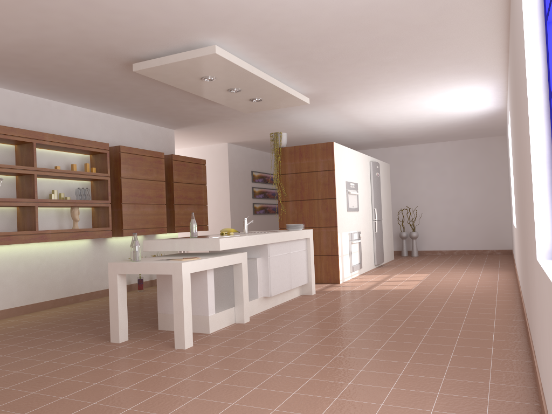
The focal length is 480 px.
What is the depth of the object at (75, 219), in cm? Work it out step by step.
Edges: (74, 206), (74, 228)
Actual size ≈ 26.5 cm
Size in pixels = 228 - 206 = 22 px
Depth = focal length × actual size / size in pixels = 480 × 26.5 / 22 = 578.2 cm
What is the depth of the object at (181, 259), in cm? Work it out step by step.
Edges: (166, 259), (199, 258)
Actual size ≈ 27.5 cm
Size in pixels = √((199 - 166)² + (259 - 258)²) = 33 px
Depth = focal length × actual size / size in pixels = 480 × 27.5 / 33 = 400.0 cm
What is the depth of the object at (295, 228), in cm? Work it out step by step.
Edges: (286, 228), (303, 228)
Actual size ≈ 21.2 cm
Size in pixels = 303 - 286 = 17 px
Depth = focal length × actual size / size in pixels = 480 × 21.2 / 17 = 598.6 cm
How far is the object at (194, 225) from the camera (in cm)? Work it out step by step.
Edges: (192, 212), (194, 237)
Actual size ≈ 23.6 cm
Size in pixels = √((194 - 192)² + (237 - 212)²) = 25 px
Depth = focal length × actual size / size in pixels = 480 × 23.6 / 25 = 453.1 cm
